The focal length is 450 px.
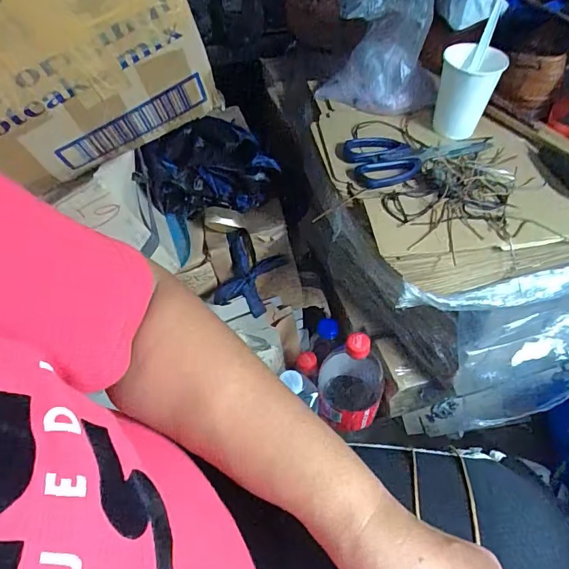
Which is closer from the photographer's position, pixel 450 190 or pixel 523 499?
pixel 523 499

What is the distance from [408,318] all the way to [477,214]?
0.215 metres

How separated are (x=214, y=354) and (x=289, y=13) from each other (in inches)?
29.12

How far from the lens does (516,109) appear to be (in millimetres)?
555

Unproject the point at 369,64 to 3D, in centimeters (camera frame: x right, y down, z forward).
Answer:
(10.9, -27.9, 56.9)

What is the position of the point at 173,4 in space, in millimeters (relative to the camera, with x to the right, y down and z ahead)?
(-93, -235, 381)

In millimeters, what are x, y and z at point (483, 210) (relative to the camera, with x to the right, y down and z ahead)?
(207, -76, 460)

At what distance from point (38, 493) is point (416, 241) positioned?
376 millimetres

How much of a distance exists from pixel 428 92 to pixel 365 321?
1.071 feet

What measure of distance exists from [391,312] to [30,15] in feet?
1.723

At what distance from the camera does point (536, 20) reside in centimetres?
51.5

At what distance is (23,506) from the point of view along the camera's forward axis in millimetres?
138

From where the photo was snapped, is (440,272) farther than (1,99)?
Yes

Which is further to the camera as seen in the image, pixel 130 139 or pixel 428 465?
pixel 130 139

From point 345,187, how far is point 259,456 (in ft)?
1.069

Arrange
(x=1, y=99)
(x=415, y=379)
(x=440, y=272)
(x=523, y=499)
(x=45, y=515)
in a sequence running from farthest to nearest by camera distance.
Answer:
(x=415, y=379)
(x=440, y=272)
(x=1, y=99)
(x=523, y=499)
(x=45, y=515)

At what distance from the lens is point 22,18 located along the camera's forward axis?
0.334m

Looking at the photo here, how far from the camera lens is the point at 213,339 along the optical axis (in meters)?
0.281

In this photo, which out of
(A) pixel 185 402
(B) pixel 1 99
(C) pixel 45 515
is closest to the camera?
(C) pixel 45 515

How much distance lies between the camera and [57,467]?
15.3 centimetres

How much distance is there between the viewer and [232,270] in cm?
60.0

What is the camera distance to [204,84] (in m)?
0.464

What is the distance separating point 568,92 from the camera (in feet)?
1.760
